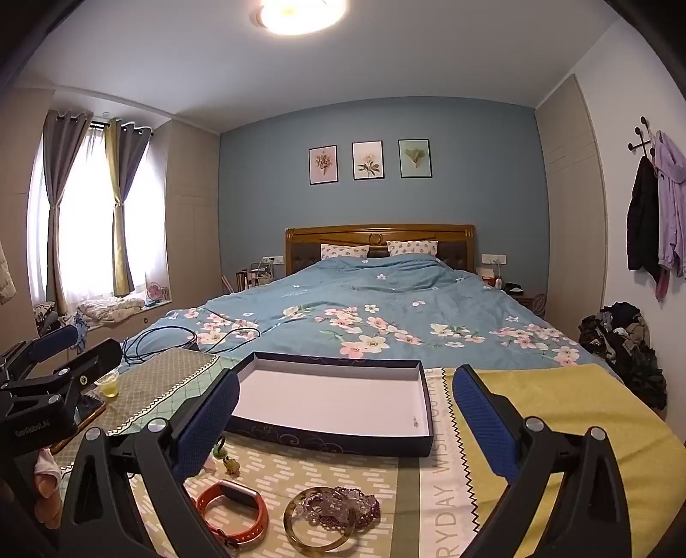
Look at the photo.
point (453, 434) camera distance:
0.27 metres
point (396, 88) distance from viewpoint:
1.90 metres
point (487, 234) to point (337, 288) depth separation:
0.77 metres
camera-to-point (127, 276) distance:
1.89 metres
